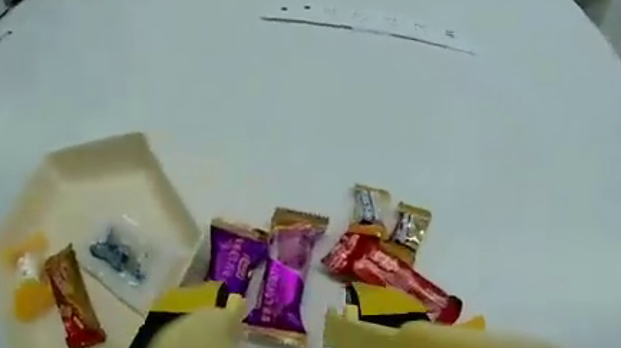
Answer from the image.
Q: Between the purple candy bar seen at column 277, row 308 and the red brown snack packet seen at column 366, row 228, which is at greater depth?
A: The red brown snack packet is more distant.
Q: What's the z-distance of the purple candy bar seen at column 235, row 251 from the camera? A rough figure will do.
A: 18 cm, roughly.
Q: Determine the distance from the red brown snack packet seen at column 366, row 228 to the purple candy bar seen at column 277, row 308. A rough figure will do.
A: Roughly 8 cm in a straight line.
